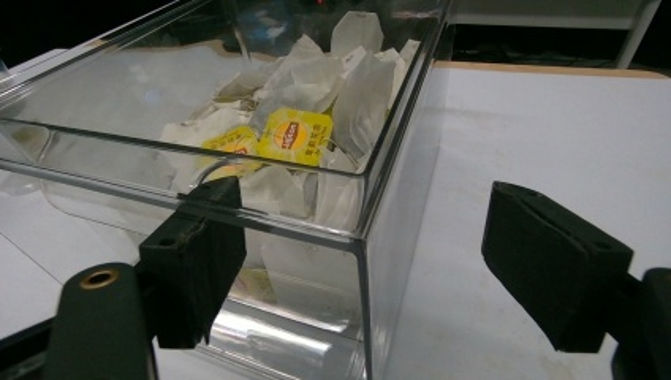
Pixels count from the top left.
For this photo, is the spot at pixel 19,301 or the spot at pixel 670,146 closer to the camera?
spot at pixel 19,301
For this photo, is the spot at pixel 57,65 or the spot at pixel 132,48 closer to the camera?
spot at pixel 57,65
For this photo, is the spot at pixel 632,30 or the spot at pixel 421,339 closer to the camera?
spot at pixel 421,339
